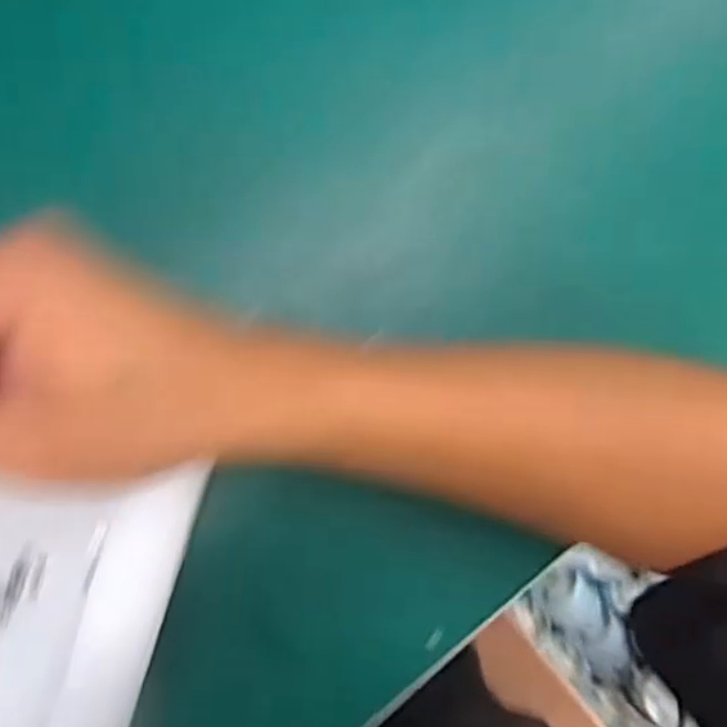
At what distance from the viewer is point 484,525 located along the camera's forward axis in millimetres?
329

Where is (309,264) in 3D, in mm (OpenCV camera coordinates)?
(-45, -71, 582)

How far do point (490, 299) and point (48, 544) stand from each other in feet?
1.343

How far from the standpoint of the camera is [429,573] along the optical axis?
32.3 centimetres

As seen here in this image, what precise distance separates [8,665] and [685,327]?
477mm

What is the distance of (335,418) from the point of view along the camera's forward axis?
9.48 inches

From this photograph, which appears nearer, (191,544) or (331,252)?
(191,544)

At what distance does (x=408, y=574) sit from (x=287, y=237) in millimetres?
315

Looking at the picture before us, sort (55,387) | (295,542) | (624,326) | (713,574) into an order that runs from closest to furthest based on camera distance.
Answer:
(55,387), (713,574), (295,542), (624,326)

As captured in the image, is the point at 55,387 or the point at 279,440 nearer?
the point at 55,387

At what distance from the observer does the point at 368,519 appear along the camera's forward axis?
0.319 metres

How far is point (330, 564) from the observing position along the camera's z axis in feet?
1.021

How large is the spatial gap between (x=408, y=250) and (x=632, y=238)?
0.498 feet

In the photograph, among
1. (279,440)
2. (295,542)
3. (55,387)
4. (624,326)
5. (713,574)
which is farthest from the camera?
(624,326)

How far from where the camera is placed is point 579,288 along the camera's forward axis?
0.591 m

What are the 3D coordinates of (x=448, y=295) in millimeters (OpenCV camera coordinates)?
(58, -48, 606)

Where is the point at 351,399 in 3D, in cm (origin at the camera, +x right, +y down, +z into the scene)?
(-0.6, 1.2, 24.3)

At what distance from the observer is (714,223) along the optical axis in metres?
0.547

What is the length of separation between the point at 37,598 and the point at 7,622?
0.014 metres

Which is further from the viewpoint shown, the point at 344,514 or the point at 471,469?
the point at 344,514

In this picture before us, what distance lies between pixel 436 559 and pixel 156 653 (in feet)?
0.396

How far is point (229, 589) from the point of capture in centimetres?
29.2

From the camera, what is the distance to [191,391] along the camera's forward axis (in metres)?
0.213
